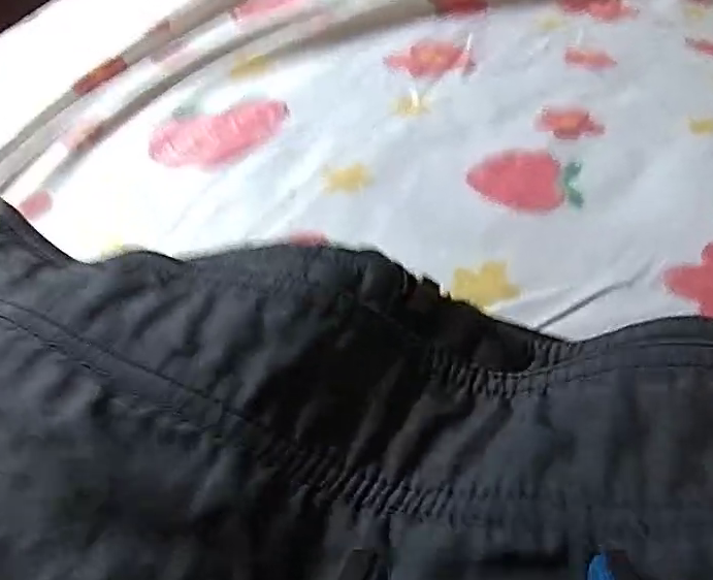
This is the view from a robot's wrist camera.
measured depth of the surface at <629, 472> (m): 0.13
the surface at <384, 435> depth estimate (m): 0.15
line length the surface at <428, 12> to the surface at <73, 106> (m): 0.25
